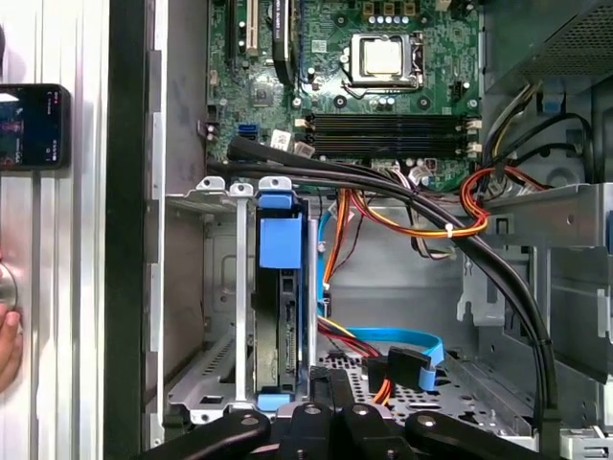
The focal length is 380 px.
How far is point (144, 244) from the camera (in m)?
0.18
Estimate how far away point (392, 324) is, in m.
0.35
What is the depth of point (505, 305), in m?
0.29
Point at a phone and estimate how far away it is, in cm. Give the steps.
Pixel: (34, 110)
Endpoints: (35, 83), (35, 169)
Apparent size = 169 - 83 = 86 px
True size ~ 7.9 cm
Distance = focal length * true size / apparent size = 380 * 7.9 / 86 = 34.9 cm
